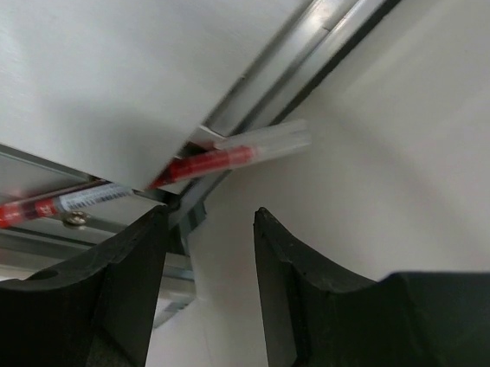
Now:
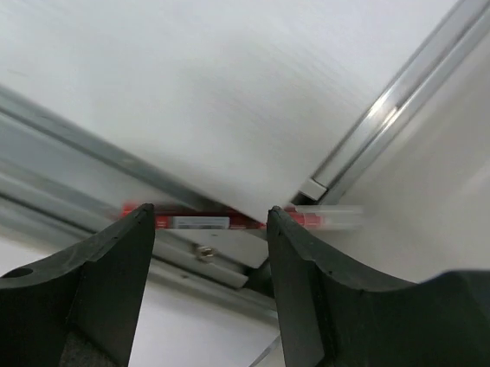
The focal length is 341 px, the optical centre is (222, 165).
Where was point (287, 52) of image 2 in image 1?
out of view
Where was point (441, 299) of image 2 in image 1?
on the gripper
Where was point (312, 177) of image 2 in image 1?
[205, 123]
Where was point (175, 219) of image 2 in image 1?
moved
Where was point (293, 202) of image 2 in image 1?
[182, 154]
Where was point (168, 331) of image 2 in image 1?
hidden
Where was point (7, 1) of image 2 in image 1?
out of view
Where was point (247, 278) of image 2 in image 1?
hidden
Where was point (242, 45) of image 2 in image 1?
out of view
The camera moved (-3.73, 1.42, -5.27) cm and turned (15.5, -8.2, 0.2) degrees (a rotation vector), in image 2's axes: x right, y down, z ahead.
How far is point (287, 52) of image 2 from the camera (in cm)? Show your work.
In image 1: out of view, so can't triangulate
Depth by eye ≈ 14.1 cm
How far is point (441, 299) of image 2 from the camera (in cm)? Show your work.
In image 1: it moves with the camera, so can't triangulate
Depth by eye ≈ 3.5 cm
